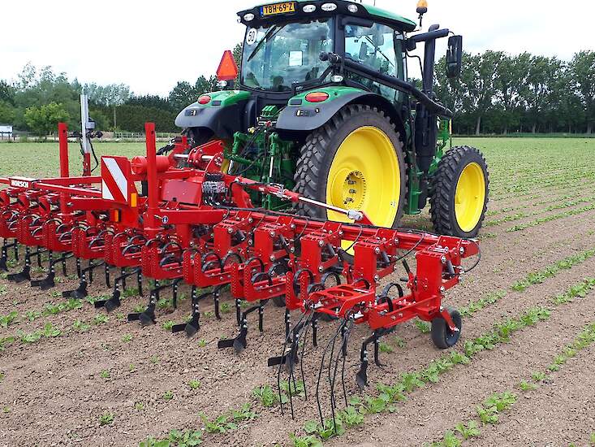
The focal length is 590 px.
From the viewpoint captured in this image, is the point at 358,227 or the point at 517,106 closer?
the point at 358,227

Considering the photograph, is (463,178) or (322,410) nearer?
(322,410)

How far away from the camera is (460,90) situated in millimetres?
62549

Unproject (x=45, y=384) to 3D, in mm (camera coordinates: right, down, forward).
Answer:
(-1358, 867, 3127)

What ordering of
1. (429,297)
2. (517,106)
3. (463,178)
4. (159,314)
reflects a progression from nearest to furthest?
1. (429,297)
2. (159,314)
3. (463,178)
4. (517,106)

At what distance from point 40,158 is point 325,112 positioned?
67.2 feet

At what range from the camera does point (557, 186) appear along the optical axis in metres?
13.0

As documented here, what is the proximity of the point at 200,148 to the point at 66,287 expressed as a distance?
5.92 feet

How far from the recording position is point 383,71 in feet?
20.2

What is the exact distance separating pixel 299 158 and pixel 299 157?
14cm

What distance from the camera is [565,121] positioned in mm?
64552

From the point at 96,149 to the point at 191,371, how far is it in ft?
99.3

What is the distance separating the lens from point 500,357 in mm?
3666

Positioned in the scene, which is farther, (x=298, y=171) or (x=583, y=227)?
(x=583, y=227)

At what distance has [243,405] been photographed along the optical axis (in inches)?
117

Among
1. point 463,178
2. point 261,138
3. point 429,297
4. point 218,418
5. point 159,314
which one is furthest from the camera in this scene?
point 463,178

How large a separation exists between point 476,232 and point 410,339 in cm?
375

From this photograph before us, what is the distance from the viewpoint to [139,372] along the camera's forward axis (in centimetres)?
330

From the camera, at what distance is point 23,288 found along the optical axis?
15.5 feet

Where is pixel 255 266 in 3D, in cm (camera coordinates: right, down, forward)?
(-29, 29, 405)

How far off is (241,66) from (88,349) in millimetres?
3712

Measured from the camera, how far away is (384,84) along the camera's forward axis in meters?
6.12

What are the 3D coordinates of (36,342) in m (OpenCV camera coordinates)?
(-1.65, 0.75, 3.68)
